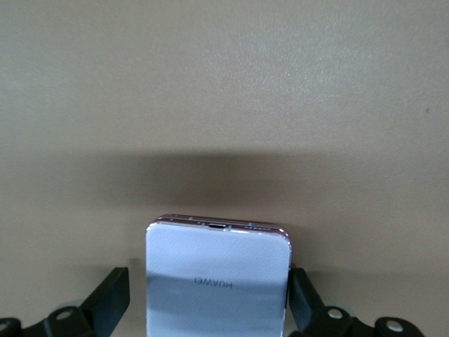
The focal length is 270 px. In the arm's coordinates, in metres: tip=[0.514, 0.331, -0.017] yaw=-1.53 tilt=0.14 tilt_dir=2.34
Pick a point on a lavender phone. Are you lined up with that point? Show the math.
Lavender phone: pixel (218, 281)
Going straight down, the gripper lands at: (209, 274)
Gap right in the picture ≈ 0.008 m
Gap up in the picture ≈ 0.011 m, after correcting for the viewing angle (in raw pixels, the point is below the landing spot)
Picture right, in the arm's axes = (cos(yaw), sin(yaw)) = (cos(-1.53), sin(-1.53)) = (0.041, -0.999)
Picture up, in the arm's axes = (-sin(yaw), cos(yaw)) = (0.999, 0.041)
Move = gap right * picture right + gap up * picture up = 0.008 * (0.041, -0.999) + 0.011 * (0.999, 0.041) = (0.011, -0.008) m
New position = tip + move = (0.514, 0.331) + (0.011, -0.008) = (0.525, 0.323) m
Distance to move = sqrt(0.011^2 + (-0.008)^2) = 0.014 m
Lined up (within 0.02 m)? 0.014 < 0.02, so yes
